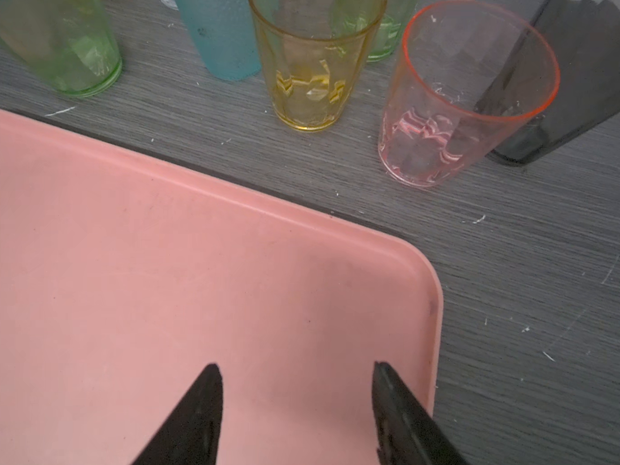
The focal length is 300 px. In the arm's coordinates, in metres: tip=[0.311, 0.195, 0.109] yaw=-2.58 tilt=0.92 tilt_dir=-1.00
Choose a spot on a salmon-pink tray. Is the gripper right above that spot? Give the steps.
Salmon-pink tray: at (88, 269)
Where the gripper would land: (299, 368)
Error right in the picture ≈ -0.138 m
Error up in the picture ≈ 0.055 m
Picture right, in the arm's axes = (cos(yaw), sin(yaw)) = (cos(-2.58), sin(-2.58)) = (-0.846, -0.533)
Picture up, in the arm's axes = (-sin(yaw), cos(yaw)) = (0.533, -0.846)
Move = error right × picture right + error up × picture up = -0.138 × (-0.846, -0.533) + 0.055 × (0.533, -0.846) = (0.146, 0.027) m
Goal = tip + move = (0.311, 0.195) + (0.146, 0.027) = (0.457, 0.222) m
Length of the move = √(0.146² + 0.027²) = 0.148 m
Lined up (within 0.02 m)? 0.148 ≥ 0.02, so no
